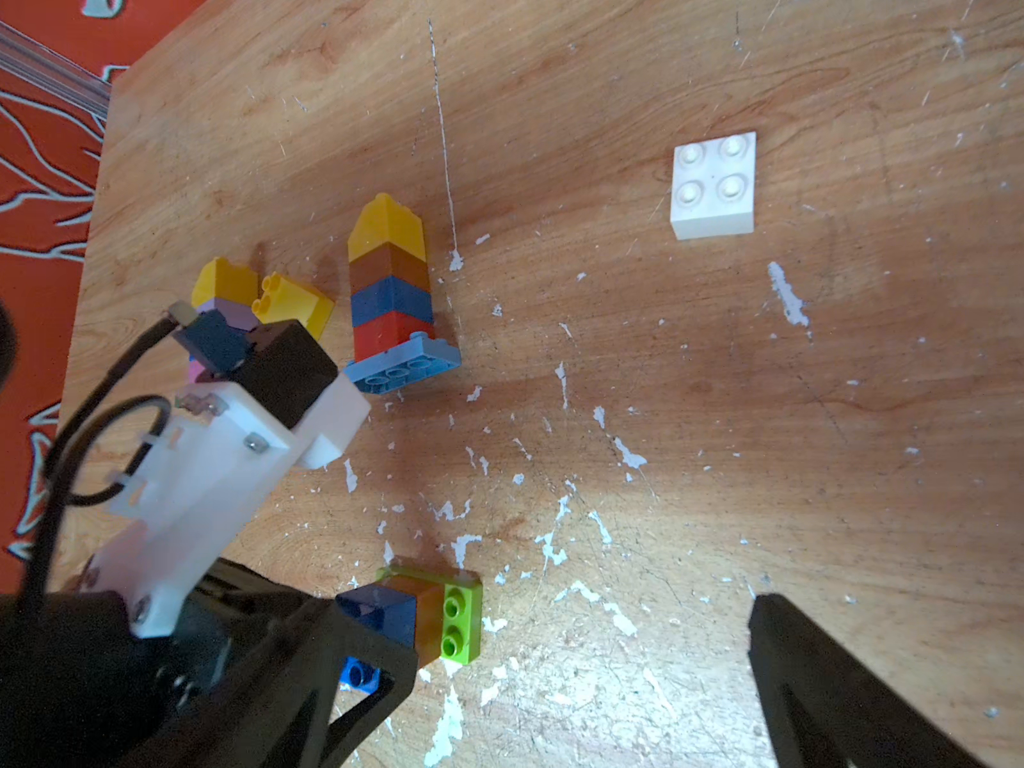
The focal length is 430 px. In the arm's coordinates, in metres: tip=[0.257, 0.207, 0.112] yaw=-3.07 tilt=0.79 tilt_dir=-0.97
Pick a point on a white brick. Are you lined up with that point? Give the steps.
White brick: pixel (713, 186)
Where the gripper would land if lowered straight down: (655, 547)
Error right in the picture ≈ 0.034 m
Error up in the picture ≈ 0.137 m
Picture right, in the arm's axes = (cos(yaw), sin(yaw)) = (cos(-3.07), sin(-3.07)) = (-0.997, -0.072)
Picture up, in the arm's axes = (-sin(yaw), cos(yaw)) = (0.072, -0.997)
Move = error right × picture right + error up × picture up = 0.034 × (-0.997, -0.072) + 0.137 × (0.072, -0.997) = (-0.024, -0.139) m
Goal = tip + move = (0.257, 0.207) + (-0.024, -0.139) = (0.233, 0.068) m
Distance to move = √((-0.024)² + (-0.139)²) = 0.141 m
Lined up (within 0.02 m)? 0.141 ≥ 0.02, so no
